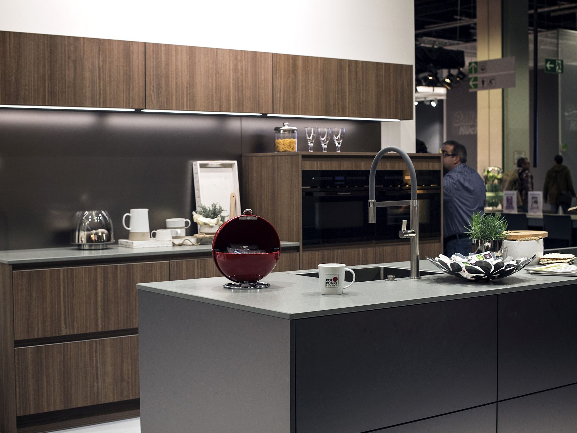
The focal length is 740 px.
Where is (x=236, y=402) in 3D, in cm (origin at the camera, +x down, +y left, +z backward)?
(59, 16, -234)

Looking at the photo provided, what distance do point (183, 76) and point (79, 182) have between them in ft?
3.05

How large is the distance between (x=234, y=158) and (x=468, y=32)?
9085mm

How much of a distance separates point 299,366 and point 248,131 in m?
3.35

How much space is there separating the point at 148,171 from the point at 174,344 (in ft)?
7.97

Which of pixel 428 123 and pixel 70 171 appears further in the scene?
pixel 428 123

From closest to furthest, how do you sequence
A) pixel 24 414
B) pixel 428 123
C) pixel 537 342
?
1. pixel 537 342
2. pixel 24 414
3. pixel 428 123

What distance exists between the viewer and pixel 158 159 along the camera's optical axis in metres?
4.94

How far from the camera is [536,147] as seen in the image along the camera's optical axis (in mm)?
7423

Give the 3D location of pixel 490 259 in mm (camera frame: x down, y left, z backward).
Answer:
(168, -790, -2888)

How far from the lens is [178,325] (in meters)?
2.63

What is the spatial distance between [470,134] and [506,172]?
14.2 ft

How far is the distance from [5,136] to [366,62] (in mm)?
2515

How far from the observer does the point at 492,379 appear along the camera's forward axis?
2607 millimetres

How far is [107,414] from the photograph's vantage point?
4.23 m

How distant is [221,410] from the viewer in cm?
241

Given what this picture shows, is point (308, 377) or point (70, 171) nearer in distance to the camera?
point (308, 377)

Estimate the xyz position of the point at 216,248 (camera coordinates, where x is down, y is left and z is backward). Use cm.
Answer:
(12, 26, -270)

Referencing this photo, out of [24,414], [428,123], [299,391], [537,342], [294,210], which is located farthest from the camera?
[428,123]

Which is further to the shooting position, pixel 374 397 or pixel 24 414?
pixel 24 414

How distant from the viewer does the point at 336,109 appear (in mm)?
5239

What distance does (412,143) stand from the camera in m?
5.89

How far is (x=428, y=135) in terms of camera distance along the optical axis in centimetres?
1647
